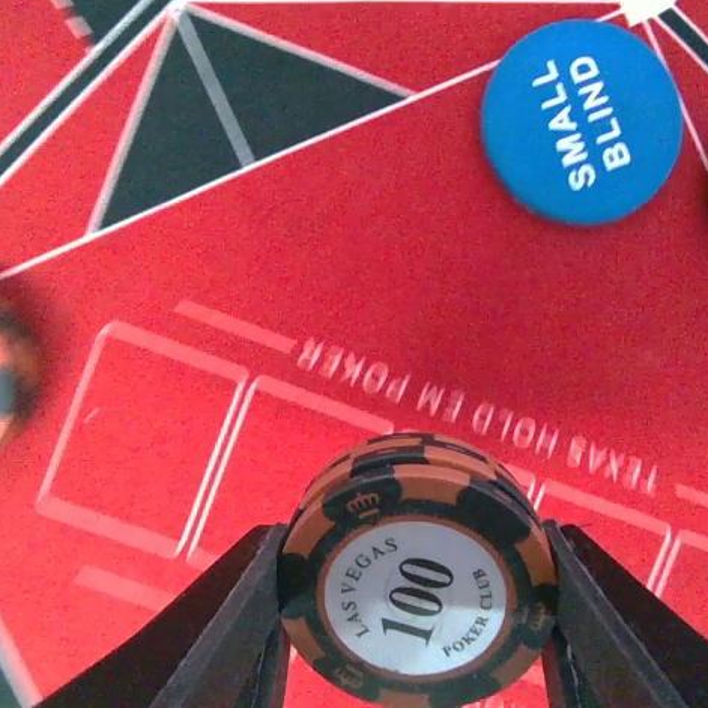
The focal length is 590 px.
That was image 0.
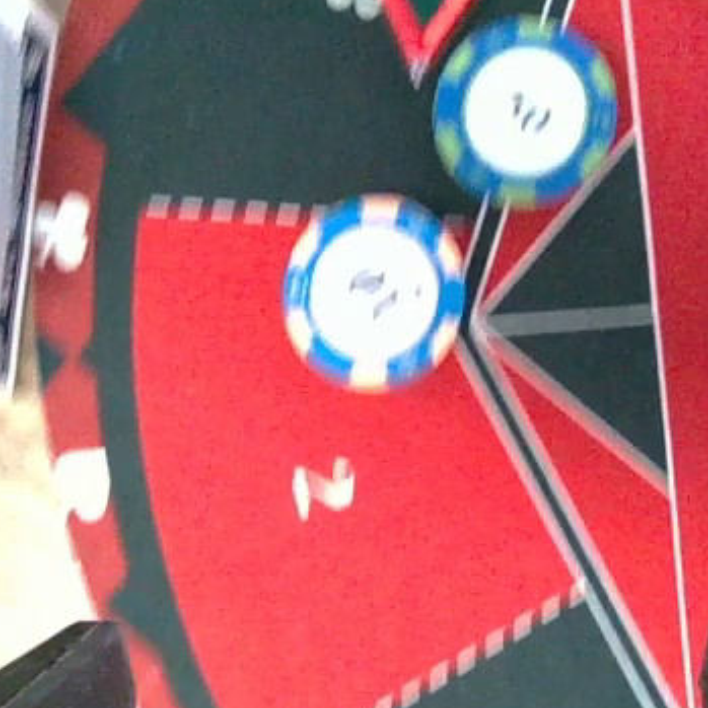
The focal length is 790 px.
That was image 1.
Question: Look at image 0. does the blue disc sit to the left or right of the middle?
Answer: Right.

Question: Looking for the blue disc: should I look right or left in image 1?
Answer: Right.

